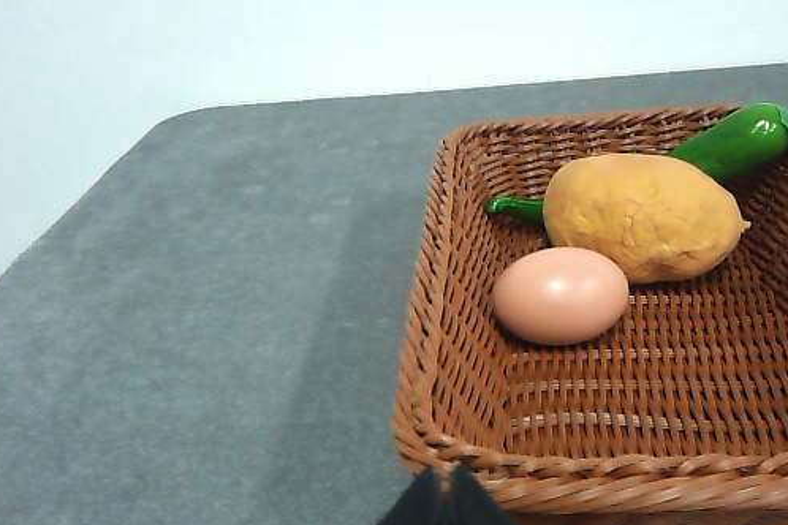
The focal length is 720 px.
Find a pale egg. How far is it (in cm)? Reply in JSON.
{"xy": [560, 293], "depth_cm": 30.2}
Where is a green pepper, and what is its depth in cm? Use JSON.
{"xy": [742, 139], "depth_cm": 36.4}
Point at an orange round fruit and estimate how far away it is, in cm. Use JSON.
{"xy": [643, 215], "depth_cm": 32.3}
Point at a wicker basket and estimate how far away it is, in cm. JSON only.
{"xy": [671, 481], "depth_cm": 19.0}
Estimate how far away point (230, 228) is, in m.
0.483
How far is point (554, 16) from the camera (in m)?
0.679
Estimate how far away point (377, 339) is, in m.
0.362
